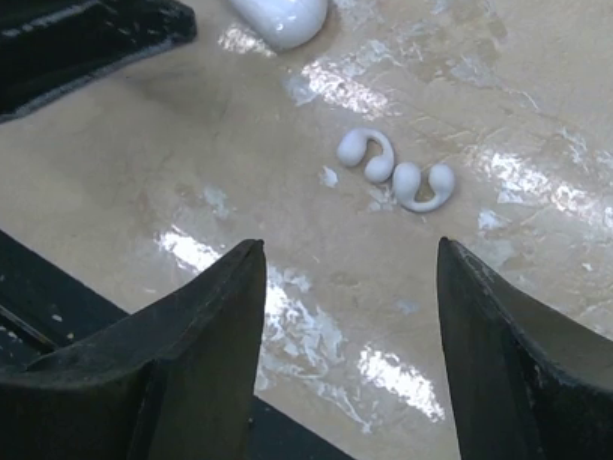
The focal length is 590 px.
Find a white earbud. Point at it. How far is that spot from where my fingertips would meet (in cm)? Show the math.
Where the fingertips would meet: pixel (348, 253), depth ≈ 14.9 cm
White earbud: pixel (353, 143), depth ≈ 27.3 cm
Ahead = object depth − fingertip depth = 27.3 − 14.9 = 12.4 cm
Right of the fingertips ≈ 0.1 cm
Down from the fingertips ≈ -3.6 cm
Total distance = √(ahead² + right² + down²) = √(12.4² + 0.1² + (-3.6)²) = 12.9 cm
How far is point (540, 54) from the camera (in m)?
0.273
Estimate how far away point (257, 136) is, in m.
0.296
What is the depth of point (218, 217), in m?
0.294
